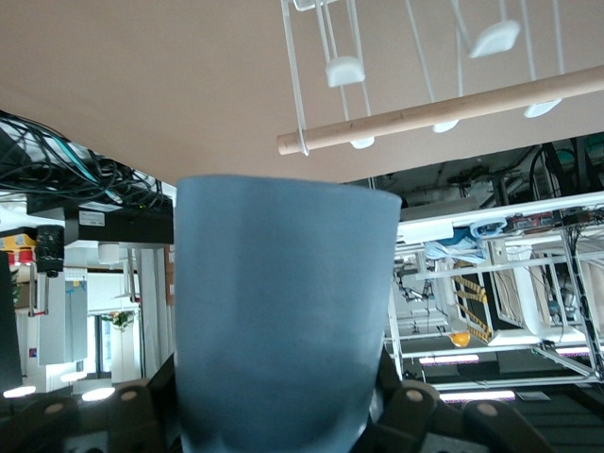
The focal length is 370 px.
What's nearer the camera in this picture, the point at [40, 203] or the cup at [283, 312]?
the cup at [283, 312]

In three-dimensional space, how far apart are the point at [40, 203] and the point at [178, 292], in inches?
29.7 inches

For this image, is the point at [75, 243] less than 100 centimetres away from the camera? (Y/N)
Y

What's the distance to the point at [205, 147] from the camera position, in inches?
25.6 inches

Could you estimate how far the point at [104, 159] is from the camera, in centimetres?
64.9 centimetres

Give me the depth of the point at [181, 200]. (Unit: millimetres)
115 millimetres

